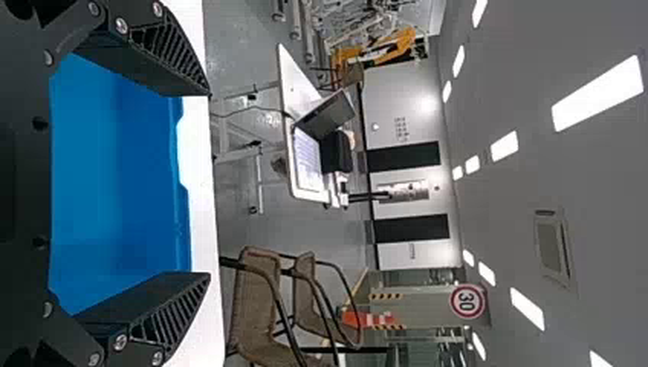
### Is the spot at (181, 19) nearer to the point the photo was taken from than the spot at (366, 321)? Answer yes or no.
Yes

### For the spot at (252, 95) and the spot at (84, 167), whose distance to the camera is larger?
The spot at (252, 95)

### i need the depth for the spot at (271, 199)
2.9 m

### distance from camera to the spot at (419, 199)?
8.7 m

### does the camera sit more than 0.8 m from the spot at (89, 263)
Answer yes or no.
No

